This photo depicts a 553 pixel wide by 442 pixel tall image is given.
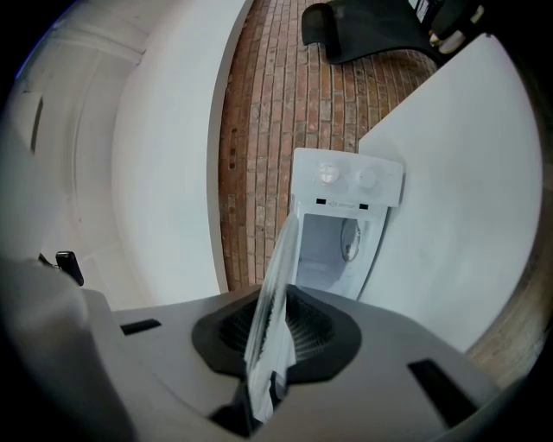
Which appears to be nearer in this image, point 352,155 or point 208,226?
point 352,155

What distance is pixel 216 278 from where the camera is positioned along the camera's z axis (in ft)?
2.368

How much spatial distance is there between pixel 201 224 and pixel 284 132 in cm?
62.3

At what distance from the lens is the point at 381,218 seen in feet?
0.912

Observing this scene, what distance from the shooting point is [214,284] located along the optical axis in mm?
745

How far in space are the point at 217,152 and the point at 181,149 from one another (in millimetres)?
194

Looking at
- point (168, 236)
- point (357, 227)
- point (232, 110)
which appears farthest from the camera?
point (168, 236)

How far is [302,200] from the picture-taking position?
30.0 cm

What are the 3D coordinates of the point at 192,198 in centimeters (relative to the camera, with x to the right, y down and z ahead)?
(-44.0, -10.7, 60.1)

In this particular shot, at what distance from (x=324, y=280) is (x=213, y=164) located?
2.441 feet

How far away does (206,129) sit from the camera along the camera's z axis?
1.602 feet

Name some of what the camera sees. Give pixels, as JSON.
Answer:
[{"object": "plate", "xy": [275, 286]}]

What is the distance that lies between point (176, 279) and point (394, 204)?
52.51 inches

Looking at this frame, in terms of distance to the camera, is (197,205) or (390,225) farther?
(197,205)

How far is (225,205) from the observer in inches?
28.35

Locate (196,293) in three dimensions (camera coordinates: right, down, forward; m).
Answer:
(-0.616, 0.560, 0.825)

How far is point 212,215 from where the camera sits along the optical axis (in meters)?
0.648

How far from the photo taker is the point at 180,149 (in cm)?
54.2
